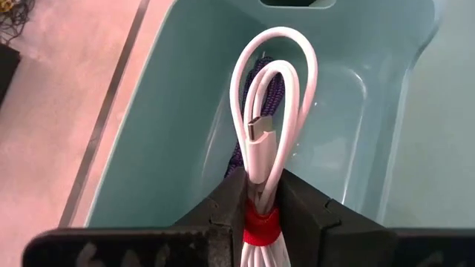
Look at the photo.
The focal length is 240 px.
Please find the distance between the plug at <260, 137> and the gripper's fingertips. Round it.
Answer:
Around 0.03 metres to the plug at <260, 137>.
